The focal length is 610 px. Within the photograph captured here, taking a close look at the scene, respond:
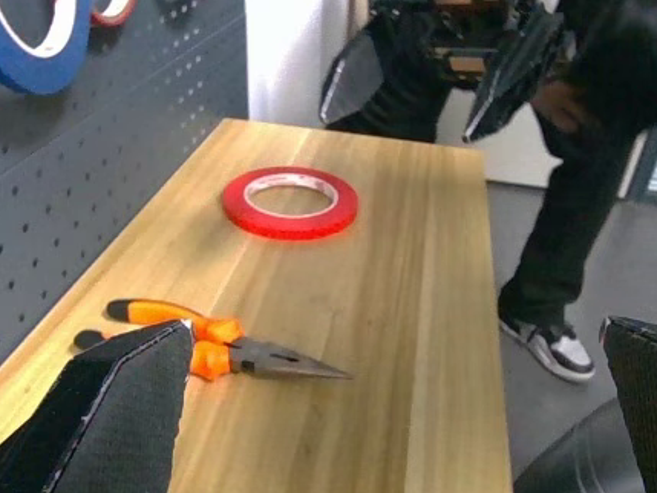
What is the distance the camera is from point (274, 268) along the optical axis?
0.44 m

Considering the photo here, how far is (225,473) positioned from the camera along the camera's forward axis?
28.5 centimetres

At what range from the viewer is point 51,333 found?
0.37 metres

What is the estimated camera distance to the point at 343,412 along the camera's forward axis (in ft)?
1.05

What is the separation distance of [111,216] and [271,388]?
211 millimetres

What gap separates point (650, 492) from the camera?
0.09 m

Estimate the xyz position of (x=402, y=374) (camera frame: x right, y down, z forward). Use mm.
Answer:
(43, 75, 347)

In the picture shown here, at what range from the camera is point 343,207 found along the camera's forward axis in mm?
507

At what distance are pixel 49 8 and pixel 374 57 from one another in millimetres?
186

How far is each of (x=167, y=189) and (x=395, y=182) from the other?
0.670ft

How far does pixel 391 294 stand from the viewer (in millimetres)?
415

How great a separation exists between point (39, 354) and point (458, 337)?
252 mm

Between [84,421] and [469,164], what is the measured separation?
58.4 centimetres

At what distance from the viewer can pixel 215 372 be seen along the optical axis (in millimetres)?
339

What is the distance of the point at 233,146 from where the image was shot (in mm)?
609

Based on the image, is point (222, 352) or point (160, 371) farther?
point (222, 352)

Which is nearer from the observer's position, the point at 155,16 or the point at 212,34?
the point at 155,16

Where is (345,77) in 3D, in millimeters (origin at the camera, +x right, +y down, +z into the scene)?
(8, -83, 302)

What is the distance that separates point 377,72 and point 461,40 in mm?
44

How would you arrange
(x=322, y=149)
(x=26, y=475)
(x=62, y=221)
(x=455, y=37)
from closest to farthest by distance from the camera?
(x=26, y=475) < (x=455, y=37) < (x=62, y=221) < (x=322, y=149)

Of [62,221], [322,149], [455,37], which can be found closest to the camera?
[455,37]

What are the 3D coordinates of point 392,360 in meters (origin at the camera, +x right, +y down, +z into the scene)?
(0.038, 0.068, 0.357)

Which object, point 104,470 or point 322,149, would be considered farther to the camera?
point 322,149
